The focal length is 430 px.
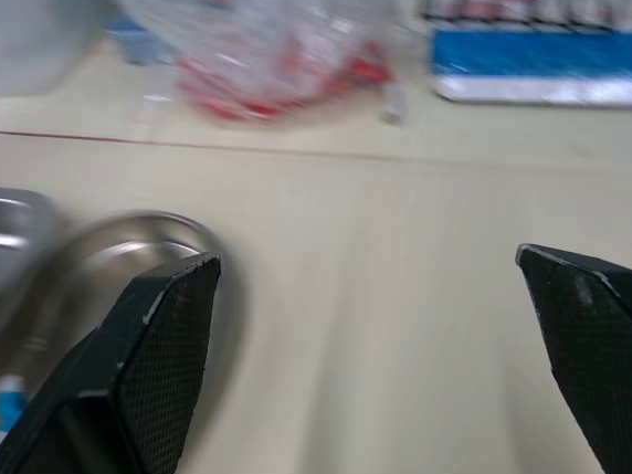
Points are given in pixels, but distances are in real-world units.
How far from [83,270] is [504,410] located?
0.734ft

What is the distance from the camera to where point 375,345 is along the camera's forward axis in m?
0.200

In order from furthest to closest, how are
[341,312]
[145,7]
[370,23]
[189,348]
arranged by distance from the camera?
[370,23], [145,7], [341,312], [189,348]

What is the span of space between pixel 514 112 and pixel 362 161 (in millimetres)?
142

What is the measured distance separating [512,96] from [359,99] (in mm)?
125

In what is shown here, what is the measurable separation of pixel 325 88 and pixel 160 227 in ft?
0.540

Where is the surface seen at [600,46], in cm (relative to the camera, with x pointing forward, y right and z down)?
(33.1, 22.6, -15.1)

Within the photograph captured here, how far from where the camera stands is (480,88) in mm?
347

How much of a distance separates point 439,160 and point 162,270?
256 millimetres

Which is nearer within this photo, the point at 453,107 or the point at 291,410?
the point at 291,410

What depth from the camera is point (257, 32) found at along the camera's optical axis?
0.995 ft

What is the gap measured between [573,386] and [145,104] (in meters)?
0.409

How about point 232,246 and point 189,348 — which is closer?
point 189,348

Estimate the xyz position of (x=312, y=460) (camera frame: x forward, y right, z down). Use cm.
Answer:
(16.7, -0.2, 8.6)

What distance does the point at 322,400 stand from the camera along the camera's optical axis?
0.183 meters

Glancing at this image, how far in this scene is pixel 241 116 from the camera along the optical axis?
35.1 centimetres

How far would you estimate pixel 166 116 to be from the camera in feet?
1.249

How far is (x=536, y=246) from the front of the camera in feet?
0.320

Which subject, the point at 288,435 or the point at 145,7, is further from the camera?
the point at 145,7

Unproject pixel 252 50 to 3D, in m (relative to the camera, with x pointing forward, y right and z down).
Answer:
(0.305, -0.045, -0.131)

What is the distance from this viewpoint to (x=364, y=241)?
250 millimetres

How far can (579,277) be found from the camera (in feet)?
0.252

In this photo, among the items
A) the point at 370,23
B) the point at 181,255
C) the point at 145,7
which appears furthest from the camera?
the point at 370,23
